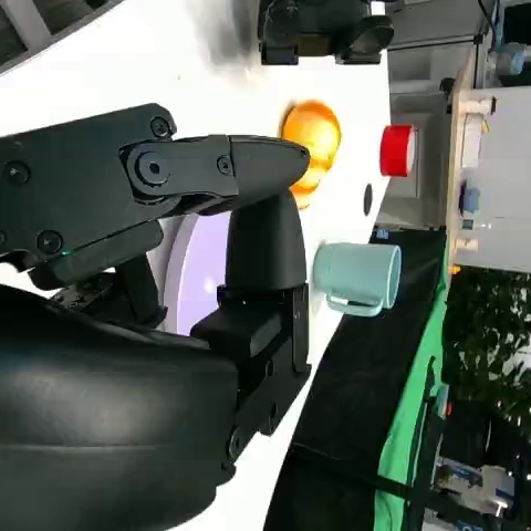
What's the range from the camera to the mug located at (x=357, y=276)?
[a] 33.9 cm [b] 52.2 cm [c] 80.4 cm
[b]
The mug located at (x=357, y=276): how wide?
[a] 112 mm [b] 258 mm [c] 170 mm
[a]
